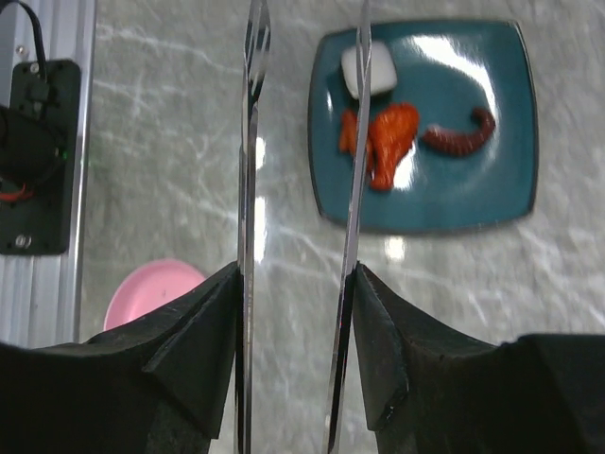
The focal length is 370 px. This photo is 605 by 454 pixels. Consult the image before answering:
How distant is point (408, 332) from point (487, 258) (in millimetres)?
265

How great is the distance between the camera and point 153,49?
0.376 meters

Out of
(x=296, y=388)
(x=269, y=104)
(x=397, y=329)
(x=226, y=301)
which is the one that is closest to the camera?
(x=397, y=329)

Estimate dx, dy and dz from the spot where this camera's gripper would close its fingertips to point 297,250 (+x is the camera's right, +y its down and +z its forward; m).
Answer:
(-0.005, 0.004, 0.183)

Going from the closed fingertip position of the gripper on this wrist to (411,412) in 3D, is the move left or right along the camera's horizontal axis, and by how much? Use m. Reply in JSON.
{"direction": "right", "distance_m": 0.023}

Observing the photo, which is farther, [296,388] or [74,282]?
[74,282]

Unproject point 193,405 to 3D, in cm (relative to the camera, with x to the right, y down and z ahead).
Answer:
(-2.7, 4.2, 8.7)

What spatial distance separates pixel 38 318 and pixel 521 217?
0.442 metres

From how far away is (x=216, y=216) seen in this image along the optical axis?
346 millimetres

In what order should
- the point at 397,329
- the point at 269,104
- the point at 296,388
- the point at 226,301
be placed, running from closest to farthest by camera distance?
1. the point at 397,329
2. the point at 226,301
3. the point at 296,388
4. the point at 269,104

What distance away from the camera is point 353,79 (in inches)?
11.86

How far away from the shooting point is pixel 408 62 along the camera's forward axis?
32.6 cm

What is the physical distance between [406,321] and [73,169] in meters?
0.388

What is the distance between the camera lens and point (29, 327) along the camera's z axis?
35.5cm

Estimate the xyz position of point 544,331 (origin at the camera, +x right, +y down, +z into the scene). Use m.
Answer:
(0.191, 0.086, 0.299)

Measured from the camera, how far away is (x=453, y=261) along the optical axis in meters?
0.315

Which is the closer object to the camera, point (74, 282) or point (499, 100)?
point (499, 100)

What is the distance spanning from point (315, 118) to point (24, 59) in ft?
1.069

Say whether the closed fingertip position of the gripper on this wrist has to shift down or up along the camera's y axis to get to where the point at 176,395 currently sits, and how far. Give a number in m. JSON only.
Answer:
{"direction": "down", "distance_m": 0.017}

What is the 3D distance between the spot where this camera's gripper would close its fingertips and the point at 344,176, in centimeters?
18.2

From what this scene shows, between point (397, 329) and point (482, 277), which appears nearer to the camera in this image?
point (397, 329)

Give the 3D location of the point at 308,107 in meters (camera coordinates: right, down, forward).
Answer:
(-0.001, -0.104, 0.327)

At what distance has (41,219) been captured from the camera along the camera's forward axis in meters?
0.358

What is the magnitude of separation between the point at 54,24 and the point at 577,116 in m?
0.520

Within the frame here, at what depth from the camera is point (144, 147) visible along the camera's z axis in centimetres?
36.4

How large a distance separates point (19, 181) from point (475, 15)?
1.472 feet

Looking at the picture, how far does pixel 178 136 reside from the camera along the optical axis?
1.183 ft
